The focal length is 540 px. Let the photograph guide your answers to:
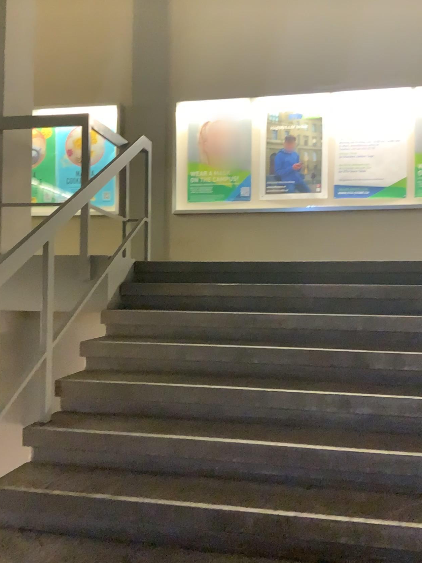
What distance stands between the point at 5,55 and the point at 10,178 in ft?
2.73

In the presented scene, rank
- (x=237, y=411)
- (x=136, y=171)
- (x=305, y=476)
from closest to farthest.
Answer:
(x=305, y=476) → (x=237, y=411) → (x=136, y=171)

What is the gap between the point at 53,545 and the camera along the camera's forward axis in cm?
201

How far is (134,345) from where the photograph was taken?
3.12 m

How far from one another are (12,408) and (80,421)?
1.15 m

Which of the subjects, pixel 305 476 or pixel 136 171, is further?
pixel 136 171

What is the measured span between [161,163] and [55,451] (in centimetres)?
233

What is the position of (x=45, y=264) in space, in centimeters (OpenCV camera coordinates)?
(-101, -10, 329)

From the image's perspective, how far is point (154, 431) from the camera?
8.09 feet

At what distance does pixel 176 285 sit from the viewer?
3.59 m

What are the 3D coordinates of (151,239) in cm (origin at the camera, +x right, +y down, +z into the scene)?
(-45, -32, 407)

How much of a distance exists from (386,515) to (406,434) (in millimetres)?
419

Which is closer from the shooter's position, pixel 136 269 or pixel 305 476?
pixel 305 476

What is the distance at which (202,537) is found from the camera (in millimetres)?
1994

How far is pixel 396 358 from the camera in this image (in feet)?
8.91

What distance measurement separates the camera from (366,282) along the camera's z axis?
3.39 metres

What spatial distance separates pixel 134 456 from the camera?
233 centimetres

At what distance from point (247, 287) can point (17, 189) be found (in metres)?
1.71

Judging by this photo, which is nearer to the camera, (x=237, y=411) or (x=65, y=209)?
(x=237, y=411)

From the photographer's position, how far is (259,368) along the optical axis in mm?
2759

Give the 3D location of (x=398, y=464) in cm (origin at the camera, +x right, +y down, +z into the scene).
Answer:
(75, 73, 216)

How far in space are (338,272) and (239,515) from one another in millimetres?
2021

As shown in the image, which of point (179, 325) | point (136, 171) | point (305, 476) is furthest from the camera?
point (136, 171)
